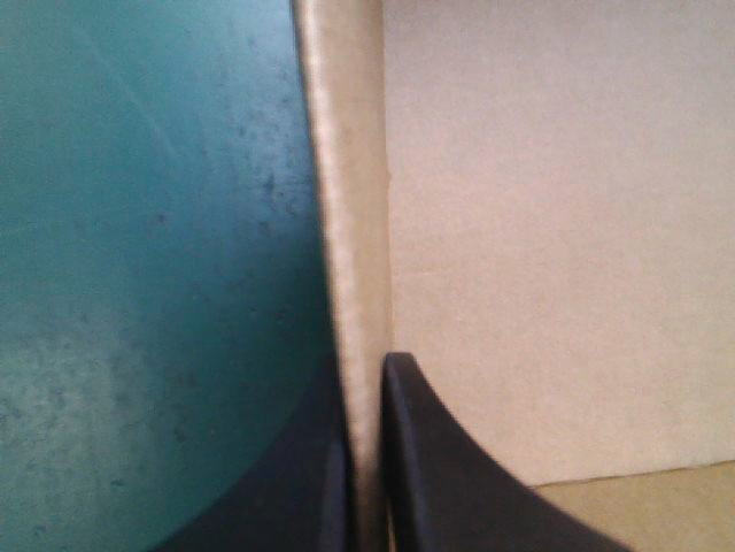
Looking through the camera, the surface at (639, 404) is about 21.7cm away.
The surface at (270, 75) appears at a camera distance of 20.7cm.
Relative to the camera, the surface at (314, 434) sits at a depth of 8.6cm.
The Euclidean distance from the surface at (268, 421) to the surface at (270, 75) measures 12.8cm.
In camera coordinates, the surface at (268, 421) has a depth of 21.3cm.
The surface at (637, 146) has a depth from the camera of 20.7cm.
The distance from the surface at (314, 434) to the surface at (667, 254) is 17.6cm.
